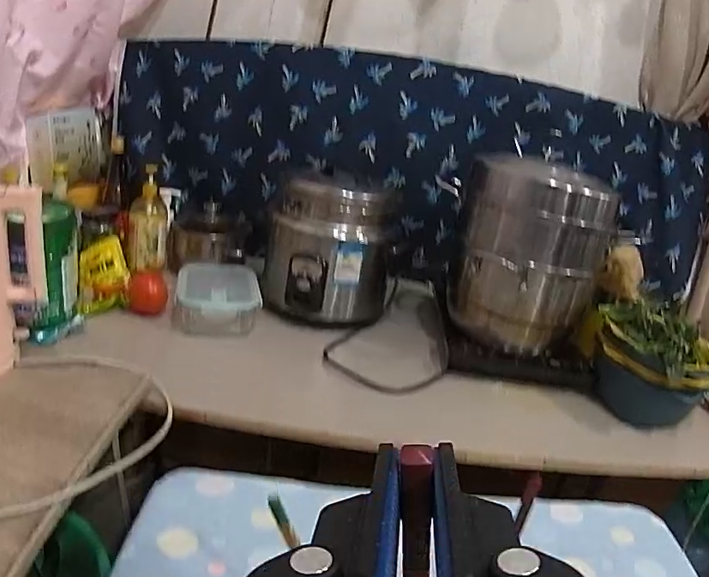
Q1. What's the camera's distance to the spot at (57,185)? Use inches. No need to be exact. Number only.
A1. 33

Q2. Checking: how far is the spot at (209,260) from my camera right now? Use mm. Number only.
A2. 1075

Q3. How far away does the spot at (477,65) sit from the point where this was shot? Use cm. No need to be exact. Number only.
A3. 115

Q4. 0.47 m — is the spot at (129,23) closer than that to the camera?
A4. No

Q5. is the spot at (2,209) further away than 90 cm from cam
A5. No

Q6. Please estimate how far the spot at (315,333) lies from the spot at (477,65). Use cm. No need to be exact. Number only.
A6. 74

